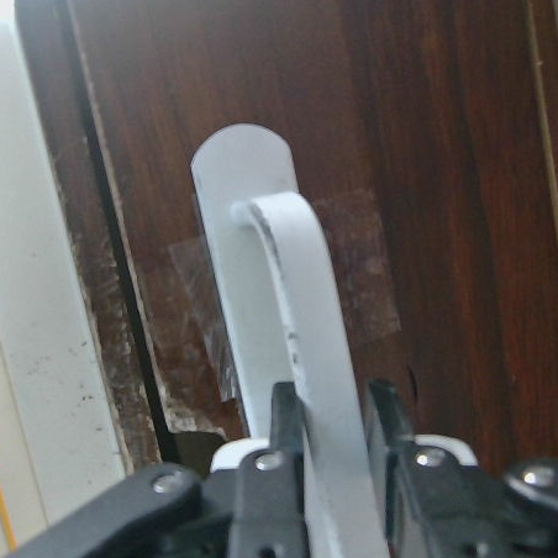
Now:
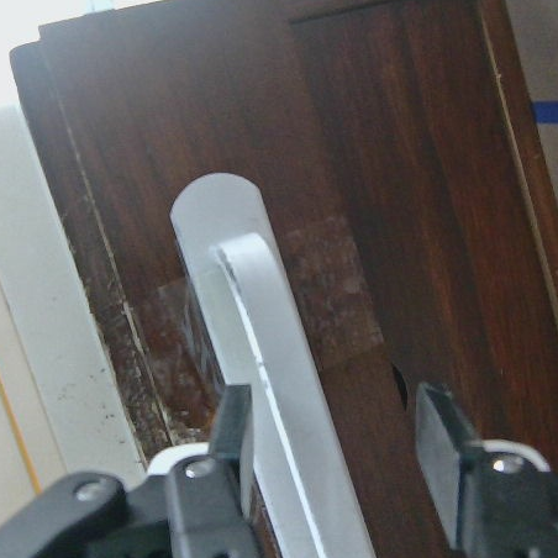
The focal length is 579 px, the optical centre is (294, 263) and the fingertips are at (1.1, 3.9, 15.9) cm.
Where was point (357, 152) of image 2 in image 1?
[390, 124]
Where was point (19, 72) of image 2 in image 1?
out of view
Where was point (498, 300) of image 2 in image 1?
[517, 302]
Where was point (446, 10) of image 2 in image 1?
out of view
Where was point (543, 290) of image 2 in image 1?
out of view
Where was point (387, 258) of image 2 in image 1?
[409, 244]
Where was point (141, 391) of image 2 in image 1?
[129, 371]
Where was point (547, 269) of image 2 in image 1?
out of view
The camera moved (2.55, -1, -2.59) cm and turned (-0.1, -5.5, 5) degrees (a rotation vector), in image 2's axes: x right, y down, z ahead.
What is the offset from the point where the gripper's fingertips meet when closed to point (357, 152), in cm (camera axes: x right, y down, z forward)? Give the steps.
In image 1: (390, 124)
Lens distortion: small
Without the rotation = (390, 124) rotated by (0.1, 5.5, -5) degrees = (435, 110)
Disparity in x = 435 - 357 = 78 px
Pixels from centre = 435 - 294 = 141 px
Depth = (focal length · move right - pixels from centre · move ahead) / disparity = (579 · 2.55 - 141 · (-2.59)) / 78 = (1476.45 - (-365.19)) / 78 = 1841.64 / 78 = 23.6 cm
Right of the camera = (x - centre x) · depth / focal length = (357 - 294) · 23.6 / 579 = 2.6 cm
Down from the camera = (y - centre y) · depth / focal length = (152 - 263) · 23.6 / 579 = -4.5 cm
Offset = (right, down, depth) - fingertips = (2.6, -4.5, 23.6) - (1.1, 3.9, 15.9) = (1.5, -8.4, 7.7) cm
Between the fingers? no
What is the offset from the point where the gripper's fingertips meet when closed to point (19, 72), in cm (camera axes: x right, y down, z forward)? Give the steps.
In image 1: out of view, so can't triangulate
Depth by eye ≈ 20.5 cm
Right of the camera = (x - centre x) · depth / focal length = (19 - 294) · 20.5 / 579 = -9.7 cm
Down from the camera = (y - centre y) · depth / focal length = (72 - 263) · 20.5 / 579 = -6.8 cm
Offset = (right, down, depth) - fingertips = (-9.7, -6.8, 20.5) - (1.1, 3.9, 15.9) = (-10.8, -10.7, 4.6) cm
Between the fingers? no
